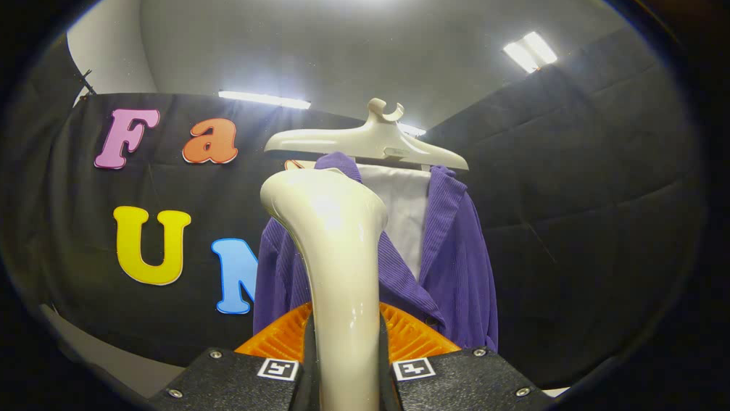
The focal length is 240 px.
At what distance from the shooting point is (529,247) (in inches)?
24.29

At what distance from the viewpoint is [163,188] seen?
0.600 meters

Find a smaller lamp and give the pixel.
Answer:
(530, 52)

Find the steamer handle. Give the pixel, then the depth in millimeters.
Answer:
(340, 277), 113 millimeters

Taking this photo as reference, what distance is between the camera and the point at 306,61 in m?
1.841

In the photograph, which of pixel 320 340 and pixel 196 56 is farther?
pixel 196 56

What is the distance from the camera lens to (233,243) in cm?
70.4

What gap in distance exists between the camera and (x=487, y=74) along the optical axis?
1999 mm

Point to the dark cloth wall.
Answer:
(572,218)

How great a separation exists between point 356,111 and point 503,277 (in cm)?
285.2

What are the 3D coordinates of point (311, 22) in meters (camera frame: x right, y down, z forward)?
(-0.390, -1.683, 1.317)

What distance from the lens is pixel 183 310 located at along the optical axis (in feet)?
1.725

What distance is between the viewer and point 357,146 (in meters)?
0.355

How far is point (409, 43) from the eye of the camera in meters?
1.665

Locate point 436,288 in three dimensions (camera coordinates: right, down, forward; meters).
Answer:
(0.099, 0.129, 0.296)

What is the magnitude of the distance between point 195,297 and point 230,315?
138 mm

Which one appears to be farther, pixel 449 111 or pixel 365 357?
pixel 449 111

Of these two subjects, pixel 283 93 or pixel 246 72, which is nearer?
pixel 246 72

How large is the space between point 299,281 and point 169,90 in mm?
2855

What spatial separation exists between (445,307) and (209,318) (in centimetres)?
72.5
